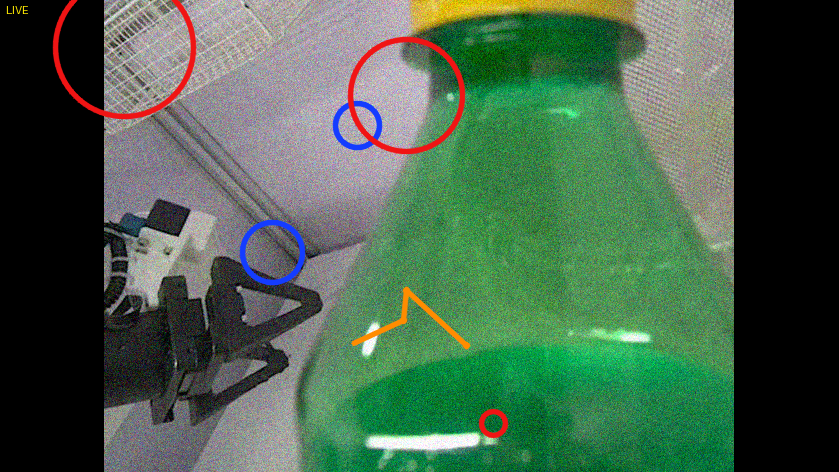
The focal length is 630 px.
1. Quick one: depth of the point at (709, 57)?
36.4 centimetres.
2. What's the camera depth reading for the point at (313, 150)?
88.0 centimetres.
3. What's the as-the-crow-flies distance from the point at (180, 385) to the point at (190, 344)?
3.2 centimetres.
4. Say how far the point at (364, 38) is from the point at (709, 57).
44.0 centimetres.
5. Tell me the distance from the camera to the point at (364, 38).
71.9 centimetres.
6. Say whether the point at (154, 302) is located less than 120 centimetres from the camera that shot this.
Yes.
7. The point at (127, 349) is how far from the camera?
46.3 centimetres.
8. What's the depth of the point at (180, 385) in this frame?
47.0 centimetres.
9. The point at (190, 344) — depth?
45.7 centimetres.
